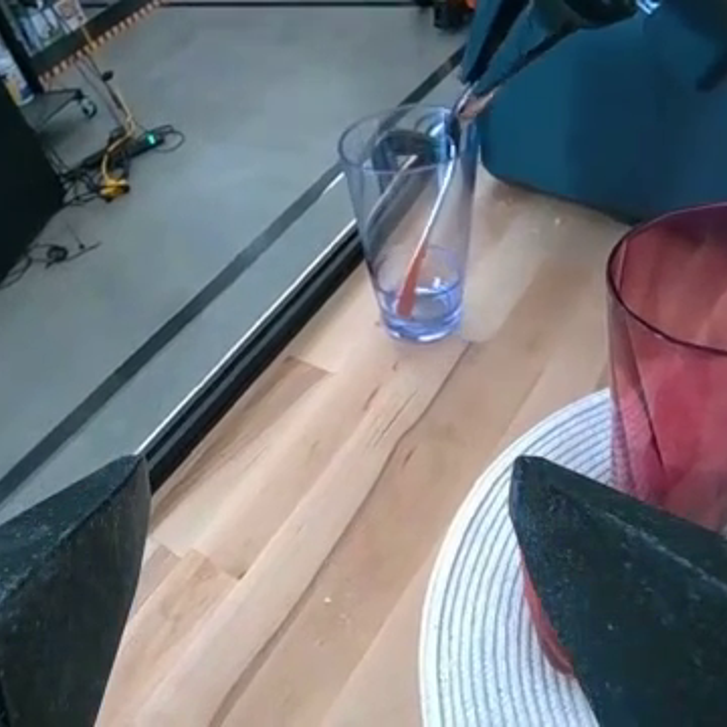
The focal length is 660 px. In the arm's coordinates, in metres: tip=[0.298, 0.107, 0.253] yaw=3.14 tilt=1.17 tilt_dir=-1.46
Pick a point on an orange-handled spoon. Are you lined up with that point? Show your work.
Orange-handled spoon: at (433, 213)
Spot straight below the gripper: below the image
Gap right in the image ≈ 0.057 m
Gap up in the image ≈ 0.299 m
Image right, in the arm's axes = (cos(yaw), sin(yaw)) = (cos(3.14), sin(3.14)) = (-1.000, 0.002)
Image up, in the arm's axes = (-sin(yaw), cos(yaw)) = (-0.002, -1.000)
Move = gap right · image right + gap up · image up = 0.057 · (-1.000, 0.002) + 0.299 · (-0.002, -1.000) = (-0.058, -0.299) m
Goal = tip + move = (0.298, 0.107) + (-0.058, -0.299) = (0.240, -0.192) m
Distance to move = √((-0.058)² + (-0.299)²) = 0.305 m
Lined up (within 0.02 m)? 0.305 ≥ 0.02, so no
